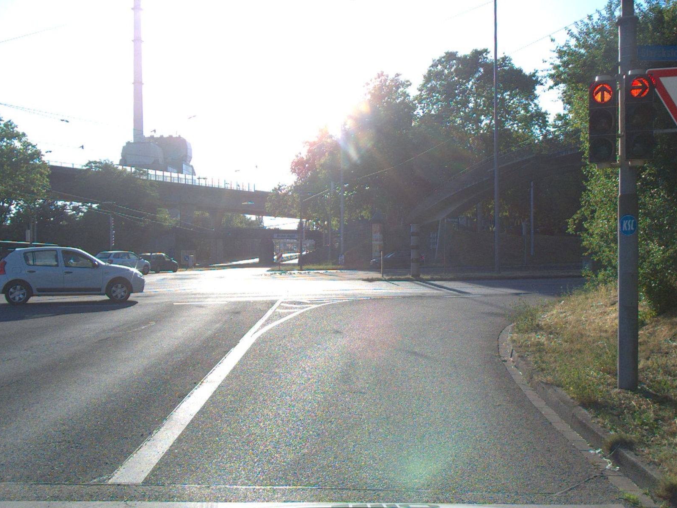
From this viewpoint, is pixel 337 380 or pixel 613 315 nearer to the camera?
pixel 337 380

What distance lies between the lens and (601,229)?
15.4m

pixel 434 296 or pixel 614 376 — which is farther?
pixel 434 296

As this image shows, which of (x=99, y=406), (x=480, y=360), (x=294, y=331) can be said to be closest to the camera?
(x=99, y=406)

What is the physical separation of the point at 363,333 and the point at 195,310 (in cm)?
604

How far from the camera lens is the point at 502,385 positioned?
7.90 meters

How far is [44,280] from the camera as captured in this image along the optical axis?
1870cm

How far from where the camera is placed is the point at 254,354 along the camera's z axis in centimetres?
993

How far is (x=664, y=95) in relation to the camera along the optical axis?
6789mm

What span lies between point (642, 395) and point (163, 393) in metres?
4.87

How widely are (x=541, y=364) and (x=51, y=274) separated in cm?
1477

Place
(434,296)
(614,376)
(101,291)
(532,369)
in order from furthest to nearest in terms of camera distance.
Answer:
(434,296) → (101,291) → (532,369) → (614,376)

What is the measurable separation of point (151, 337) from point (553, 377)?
735 centimetres

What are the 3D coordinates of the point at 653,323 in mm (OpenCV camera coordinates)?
(4738, 991, 10222)

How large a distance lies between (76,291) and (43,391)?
1236cm

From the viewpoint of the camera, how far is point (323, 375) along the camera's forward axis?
8.27 m

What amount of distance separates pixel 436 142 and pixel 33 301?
56614 mm

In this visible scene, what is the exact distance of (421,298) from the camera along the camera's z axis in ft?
68.8

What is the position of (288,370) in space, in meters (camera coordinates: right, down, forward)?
(-0.63, 1.40, 8.62)

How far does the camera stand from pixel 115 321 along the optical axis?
14647 mm

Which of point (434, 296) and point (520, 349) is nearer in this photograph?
point (520, 349)

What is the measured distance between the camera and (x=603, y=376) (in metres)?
7.53

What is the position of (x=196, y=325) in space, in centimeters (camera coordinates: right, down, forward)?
(-287, 138, 1390)
